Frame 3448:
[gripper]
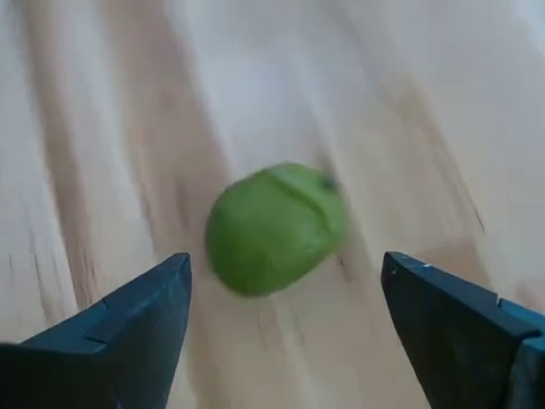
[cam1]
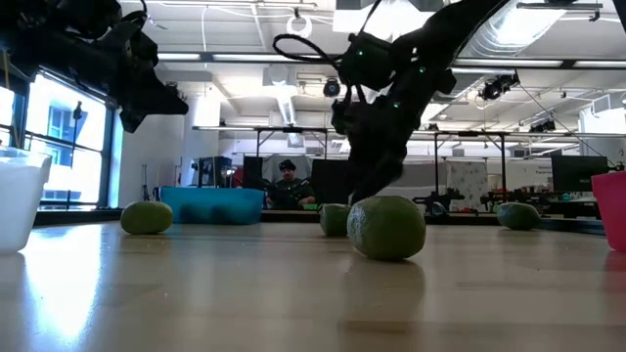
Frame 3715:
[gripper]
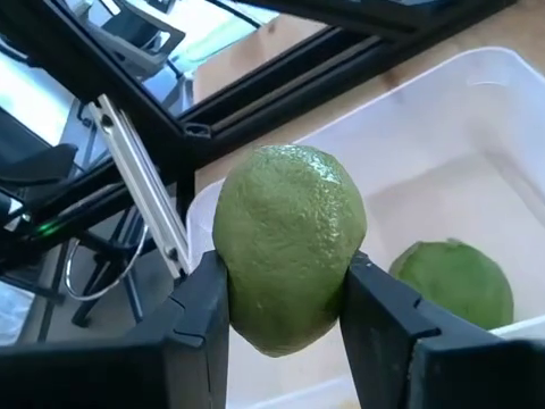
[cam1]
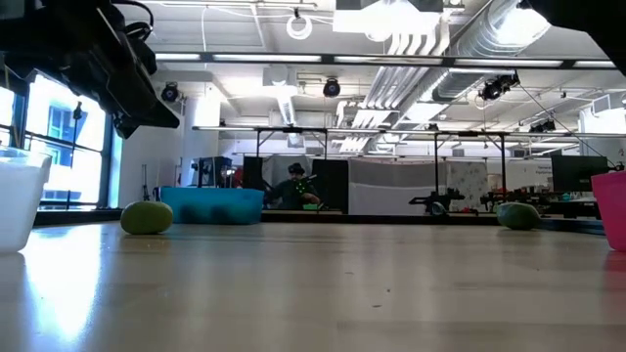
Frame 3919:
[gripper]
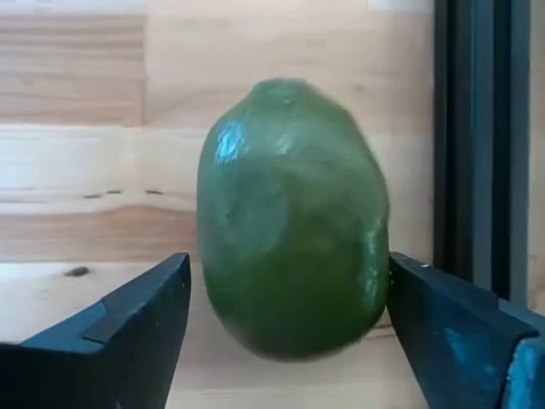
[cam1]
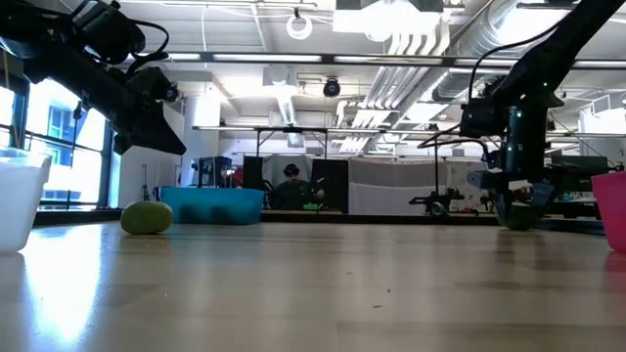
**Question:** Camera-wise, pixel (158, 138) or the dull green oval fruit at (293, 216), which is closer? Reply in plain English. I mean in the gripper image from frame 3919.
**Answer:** The dull green oval fruit at (293, 216), by the look of it.

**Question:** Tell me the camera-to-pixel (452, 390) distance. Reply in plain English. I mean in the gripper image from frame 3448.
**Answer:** That's 0.076 meters.

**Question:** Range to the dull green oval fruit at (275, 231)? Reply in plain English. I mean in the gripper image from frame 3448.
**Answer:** Estimated at 0.125 meters.

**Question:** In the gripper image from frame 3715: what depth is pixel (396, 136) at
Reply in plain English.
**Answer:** Pixel (396, 136) sits about 0.215 meters away.

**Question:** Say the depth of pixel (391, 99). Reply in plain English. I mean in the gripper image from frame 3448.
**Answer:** Estimated at 0.156 meters.

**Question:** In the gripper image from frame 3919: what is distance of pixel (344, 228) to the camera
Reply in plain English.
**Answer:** Around 0.084 meters.

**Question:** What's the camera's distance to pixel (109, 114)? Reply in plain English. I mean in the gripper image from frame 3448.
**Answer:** That's 0.177 meters.

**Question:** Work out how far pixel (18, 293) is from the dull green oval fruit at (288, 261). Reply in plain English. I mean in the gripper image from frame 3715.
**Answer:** approx 2.384 meters

